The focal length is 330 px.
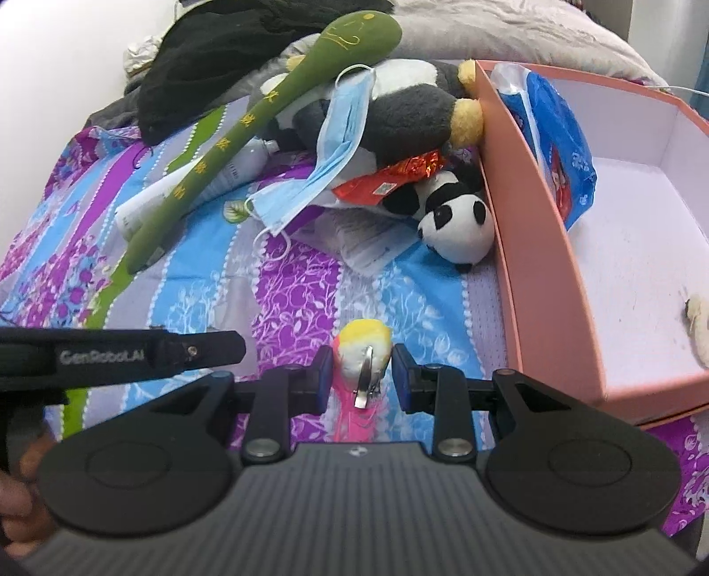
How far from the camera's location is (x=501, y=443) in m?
0.055

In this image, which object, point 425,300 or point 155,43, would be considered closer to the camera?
point 425,300

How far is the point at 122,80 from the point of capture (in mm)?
1246

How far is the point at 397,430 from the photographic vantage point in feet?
0.639

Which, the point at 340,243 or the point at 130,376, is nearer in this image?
the point at 130,376

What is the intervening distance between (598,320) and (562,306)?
0.137 meters

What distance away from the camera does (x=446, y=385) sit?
8.5cm

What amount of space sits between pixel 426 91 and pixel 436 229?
0.499 feet

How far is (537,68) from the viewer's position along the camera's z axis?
0.269 metres

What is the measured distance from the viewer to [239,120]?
32.2cm

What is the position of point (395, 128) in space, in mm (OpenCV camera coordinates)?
(33, -138, 291)

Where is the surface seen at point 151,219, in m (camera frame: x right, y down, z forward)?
(-0.246, -0.064, 0.329)

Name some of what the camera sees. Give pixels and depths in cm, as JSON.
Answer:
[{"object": "bed", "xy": [213, 283], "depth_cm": 30.0}, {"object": "pink box", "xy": [545, 283], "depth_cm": 14.8}, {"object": "small yellow-pink plush keychain", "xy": [361, 354], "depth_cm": 13.8}]

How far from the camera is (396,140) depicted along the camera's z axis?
0.974ft

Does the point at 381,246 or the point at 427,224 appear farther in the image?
the point at 381,246

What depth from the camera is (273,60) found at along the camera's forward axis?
50.9 cm

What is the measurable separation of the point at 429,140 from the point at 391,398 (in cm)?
23.0

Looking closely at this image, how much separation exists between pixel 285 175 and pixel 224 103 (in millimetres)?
319
